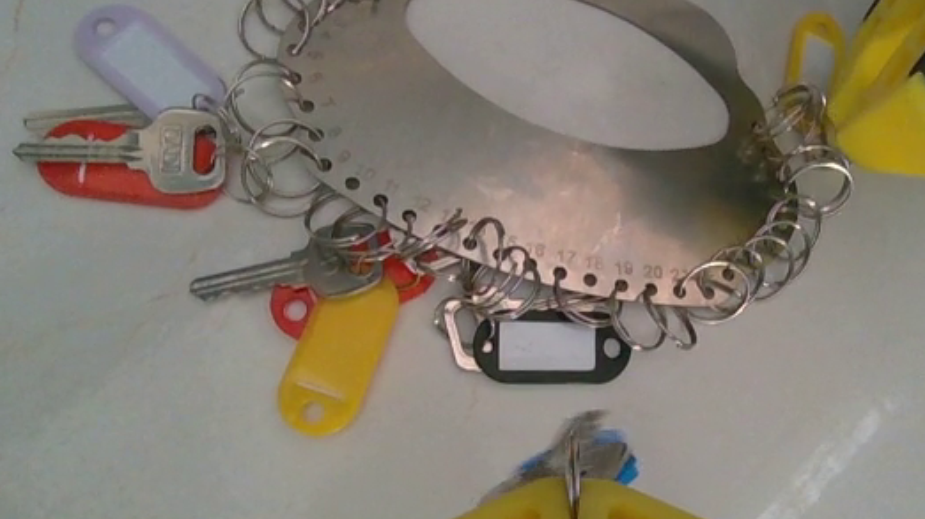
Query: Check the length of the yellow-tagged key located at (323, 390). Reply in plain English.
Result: I'd say 41 mm.
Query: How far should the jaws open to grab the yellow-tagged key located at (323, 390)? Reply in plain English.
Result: Looks like 21 mm.
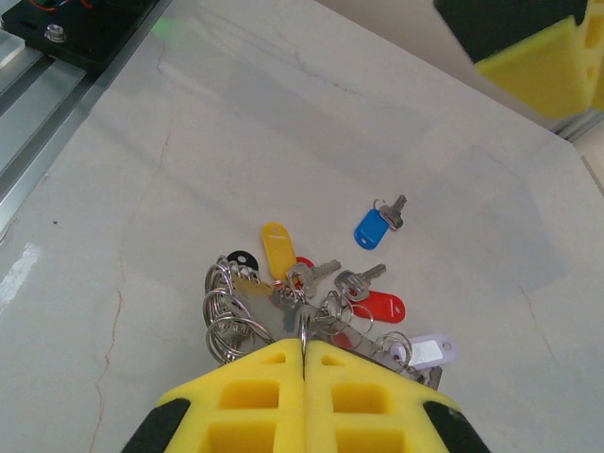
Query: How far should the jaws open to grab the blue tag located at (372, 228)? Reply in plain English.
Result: Looks like 22 mm.
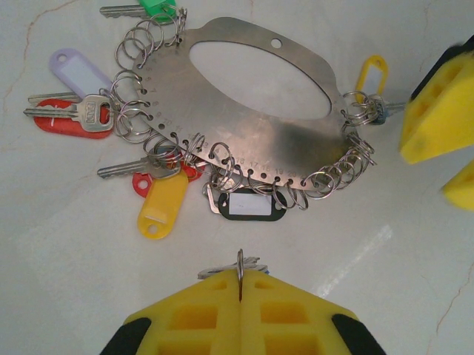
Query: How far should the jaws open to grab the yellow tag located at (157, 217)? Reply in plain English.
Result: Looks like 21 mm.
